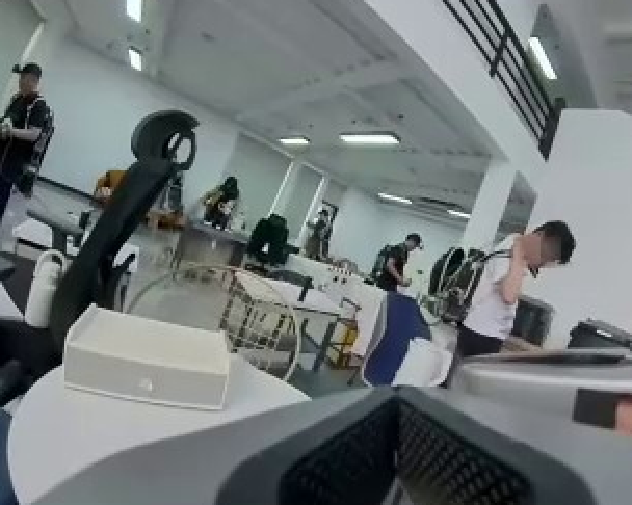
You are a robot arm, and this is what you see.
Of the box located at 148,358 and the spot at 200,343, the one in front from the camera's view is the box located at 148,358.
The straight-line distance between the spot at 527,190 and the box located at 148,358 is 4.01 meters.
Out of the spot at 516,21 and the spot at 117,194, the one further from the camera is the spot at 516,21.
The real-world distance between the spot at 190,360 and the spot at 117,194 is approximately 0.46 meters.
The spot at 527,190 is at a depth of 3.19 meters.
